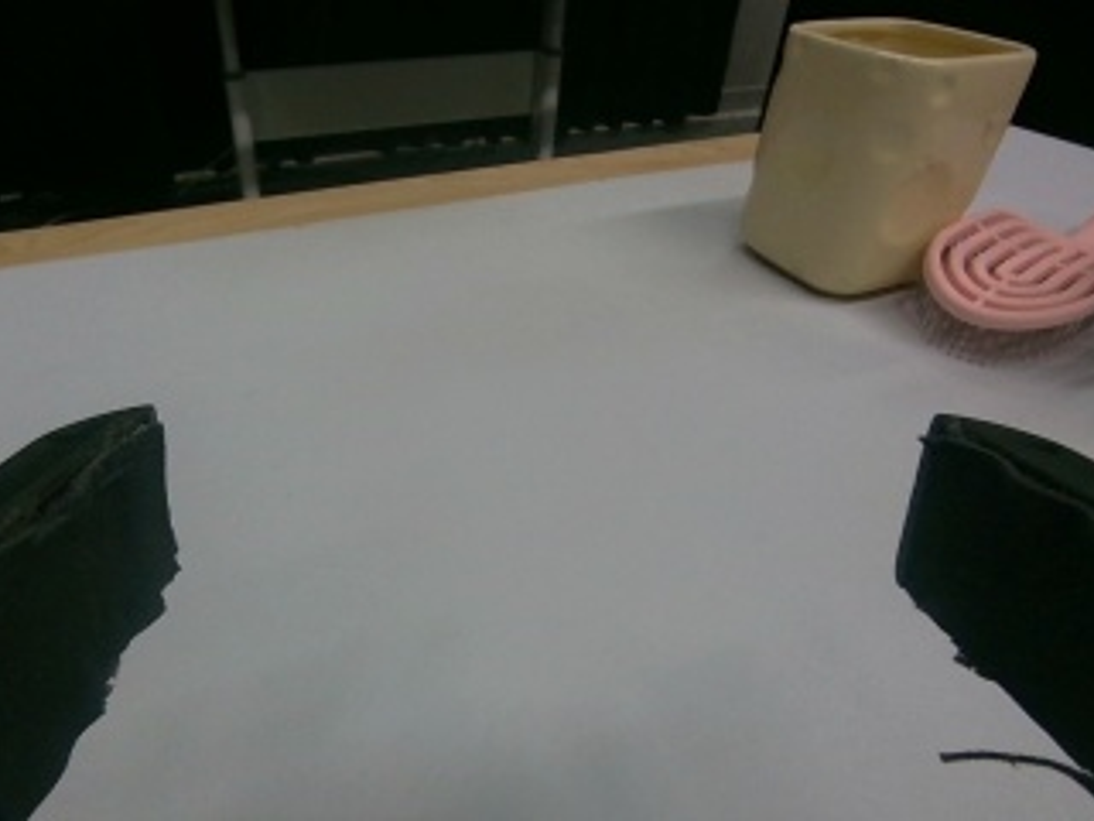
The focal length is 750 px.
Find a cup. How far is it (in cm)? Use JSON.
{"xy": [894, 90], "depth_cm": 30.3}
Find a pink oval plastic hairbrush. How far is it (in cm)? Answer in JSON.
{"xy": [1020, 278], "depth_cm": 32.5}
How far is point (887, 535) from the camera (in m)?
0.24
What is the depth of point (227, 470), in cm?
25.5
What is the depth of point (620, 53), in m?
2.30
